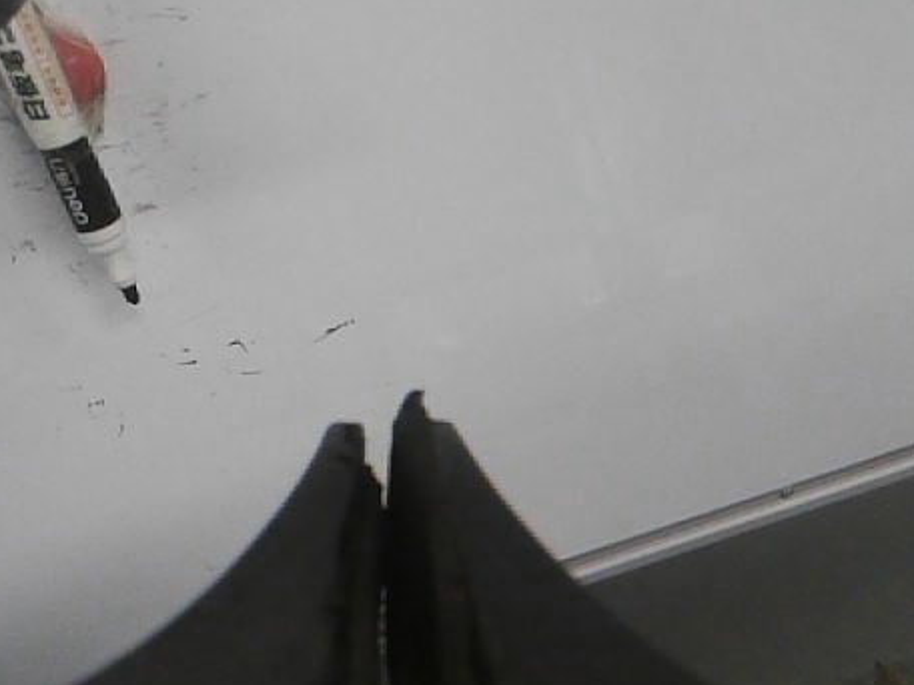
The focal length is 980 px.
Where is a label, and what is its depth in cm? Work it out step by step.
Location: (21, 51)
Endpoints: (9, 22), (62, 145)
Apparent size = √((62 − 9)² + (145 − 22)²) = 134 px
True size ≈ 3.6 cm
Distance from the camera = focal length × true size ÷ apparent size = 980 × 3.6 ÷ 134 = 26.3 cm
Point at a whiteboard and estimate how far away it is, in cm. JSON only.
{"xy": [614, 141], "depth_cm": 34.8}
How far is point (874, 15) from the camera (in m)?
0.345
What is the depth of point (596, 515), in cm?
42.8
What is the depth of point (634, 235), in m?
0.366
